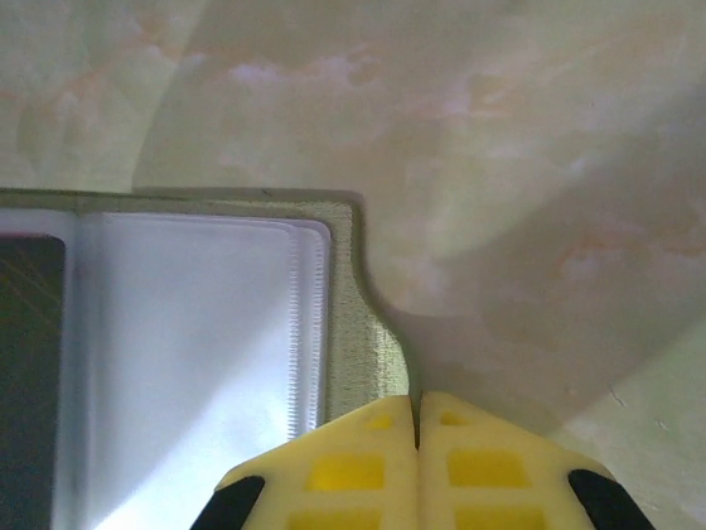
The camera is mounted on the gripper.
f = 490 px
[request] How far is the dark card at (25, 366) beyond where the jaws currently end, along the gripper axis (metres)?
[reply] About 0.038 metres.
[request] Side offset from my fingertips to the dark card at (25, 366) (metres)?
[reply] 0.108 metres to the left.
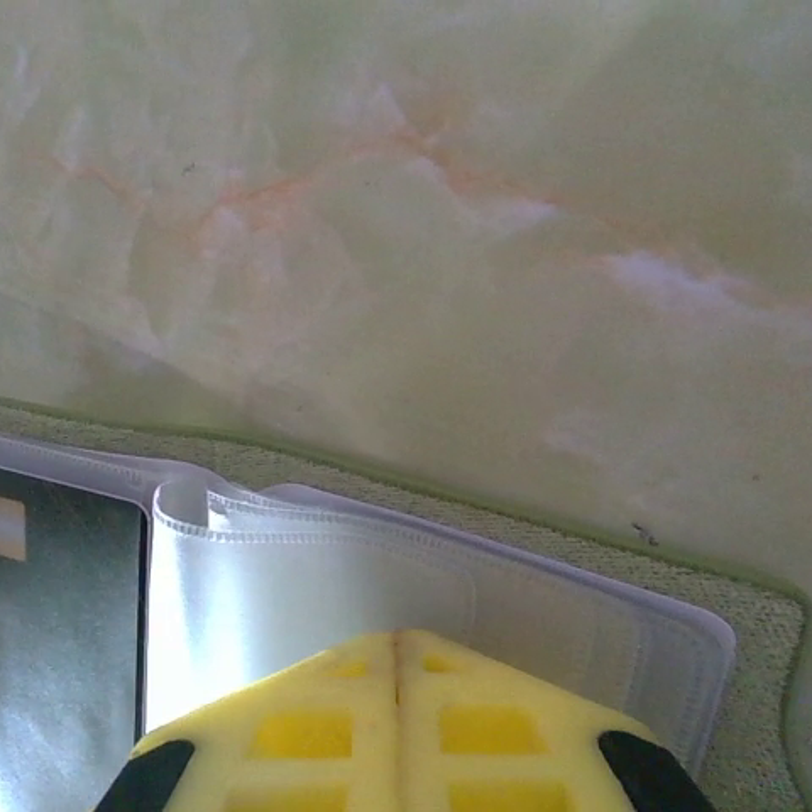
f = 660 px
[request] Side offset from my fingertips to the open card holder at (760, 618) (metres)?
[reply] 0.042 metres to the right.
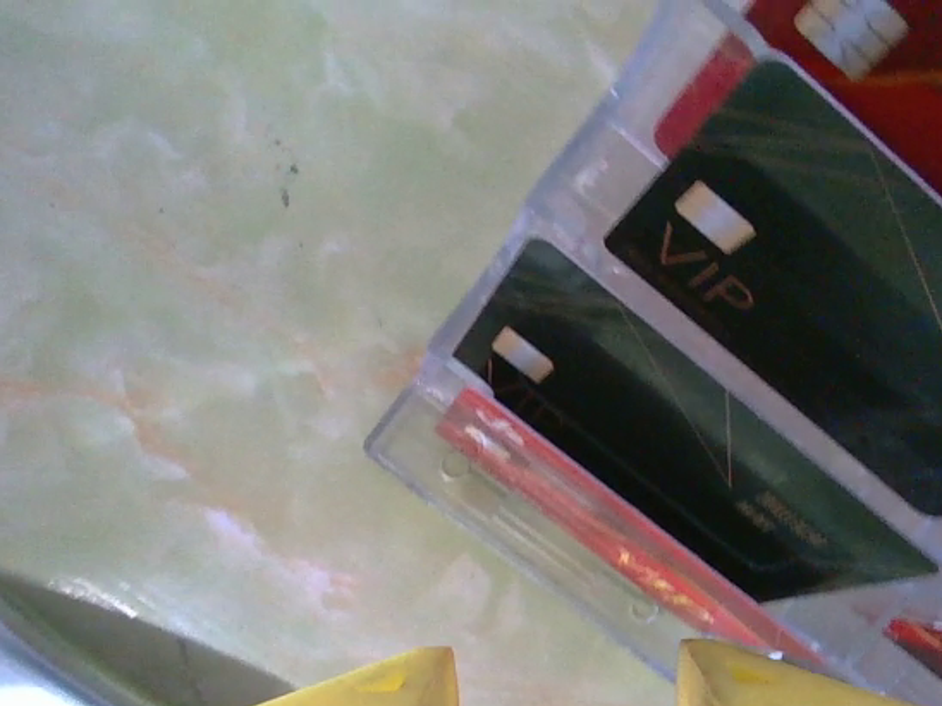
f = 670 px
[request] Side offset from my fingertips to the credit cards at (688, 430) (metres)?
[reply] 0.021 metres to the right.
